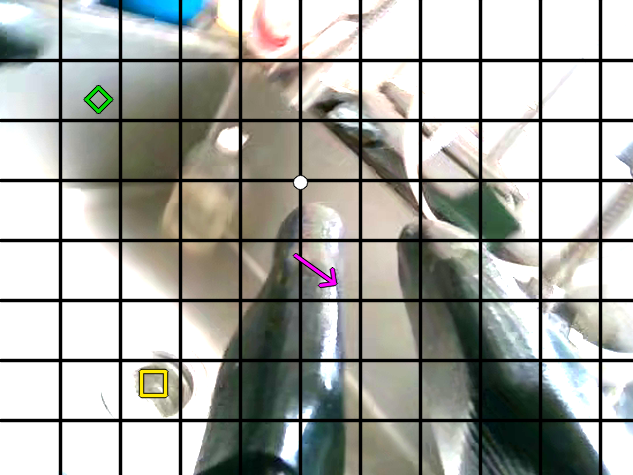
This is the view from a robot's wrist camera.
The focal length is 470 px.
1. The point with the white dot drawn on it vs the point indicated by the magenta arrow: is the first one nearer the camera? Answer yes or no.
No
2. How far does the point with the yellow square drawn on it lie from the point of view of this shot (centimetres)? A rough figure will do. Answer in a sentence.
The point with the yellow square drawn on it appears at a camera distance of 45 cm.
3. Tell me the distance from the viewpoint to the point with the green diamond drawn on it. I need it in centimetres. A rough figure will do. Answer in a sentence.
By my estimate, the point with the green diamond drawn on it is 47 cm from the camera.
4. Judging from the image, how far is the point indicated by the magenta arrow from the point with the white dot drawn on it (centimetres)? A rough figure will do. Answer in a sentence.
Measured point to point, the point indicated by the magenta arrow and the point with the white dot drawn on it are 48 cm apart.
